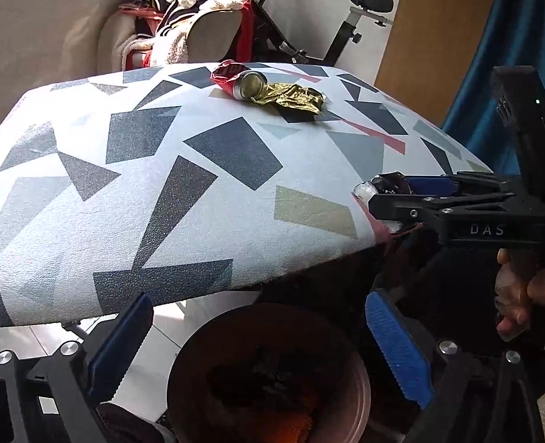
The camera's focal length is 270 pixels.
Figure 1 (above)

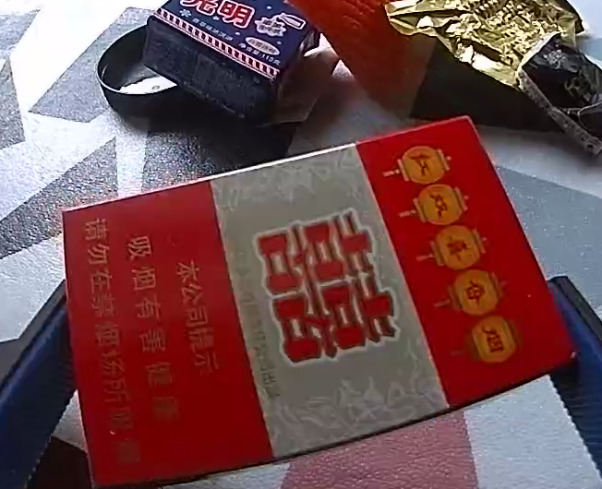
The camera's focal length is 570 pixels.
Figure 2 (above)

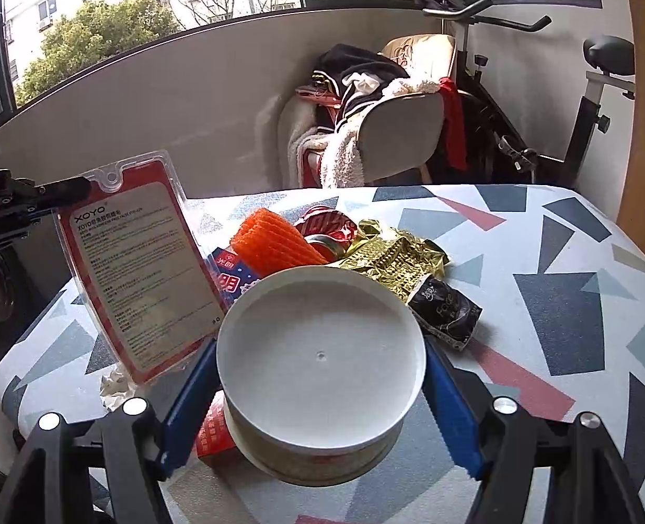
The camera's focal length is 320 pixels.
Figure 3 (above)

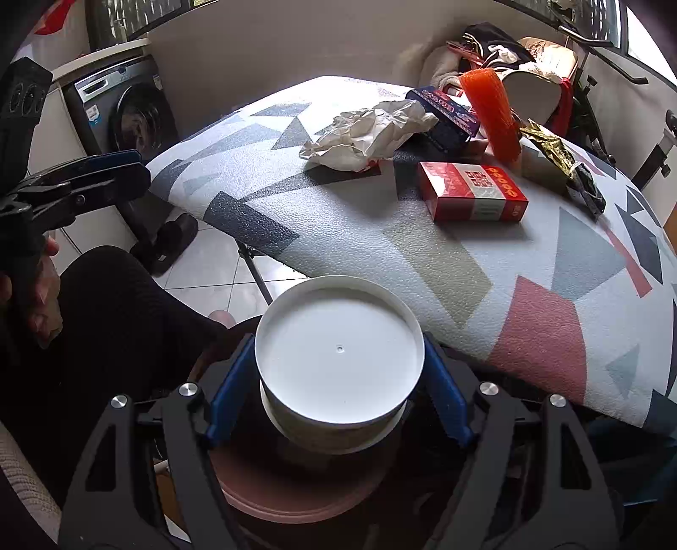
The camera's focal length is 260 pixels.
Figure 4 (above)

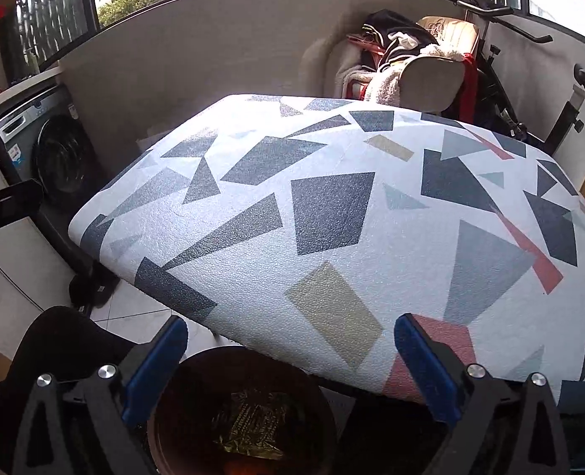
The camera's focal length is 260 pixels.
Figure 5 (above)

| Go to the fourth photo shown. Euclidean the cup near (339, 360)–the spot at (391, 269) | 81 mm |
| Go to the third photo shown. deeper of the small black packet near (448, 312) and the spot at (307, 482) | the small black packet near (448, 312) |
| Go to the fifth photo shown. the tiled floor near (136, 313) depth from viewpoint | 775 mm |
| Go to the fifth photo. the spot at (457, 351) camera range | 156 mm |
